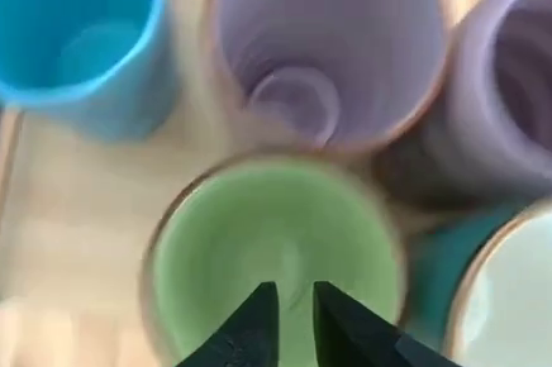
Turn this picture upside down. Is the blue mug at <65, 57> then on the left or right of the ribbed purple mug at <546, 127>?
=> right
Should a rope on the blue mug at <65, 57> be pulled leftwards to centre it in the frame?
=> no
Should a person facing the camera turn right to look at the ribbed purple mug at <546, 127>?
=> no
